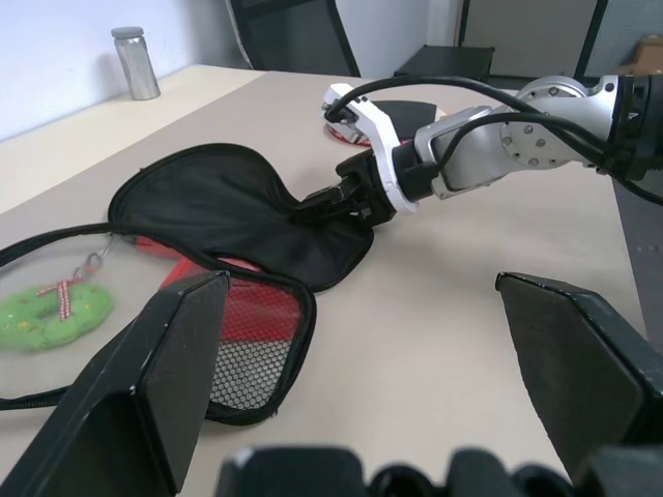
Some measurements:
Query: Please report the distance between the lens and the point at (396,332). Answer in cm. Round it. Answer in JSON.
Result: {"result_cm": 28}
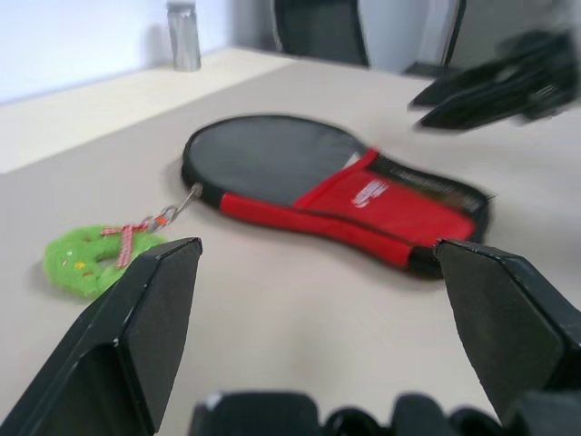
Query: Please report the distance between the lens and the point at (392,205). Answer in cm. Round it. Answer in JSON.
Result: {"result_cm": 27}
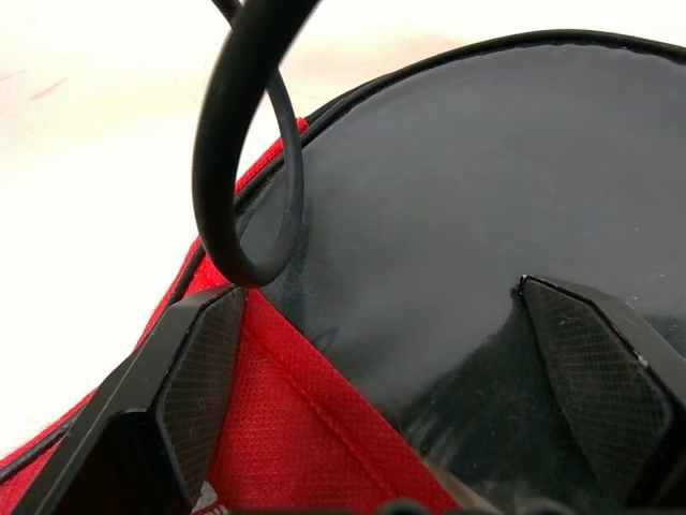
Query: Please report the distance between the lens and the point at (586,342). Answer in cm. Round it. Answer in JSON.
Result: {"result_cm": 7}
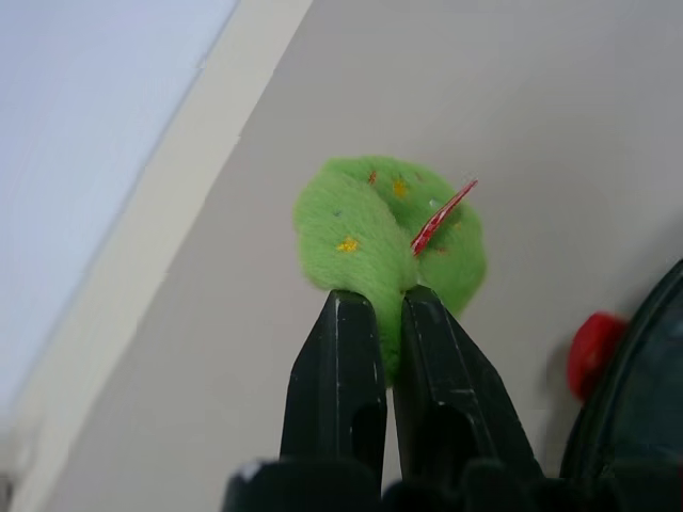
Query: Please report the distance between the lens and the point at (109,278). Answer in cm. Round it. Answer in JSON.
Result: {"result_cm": 45}
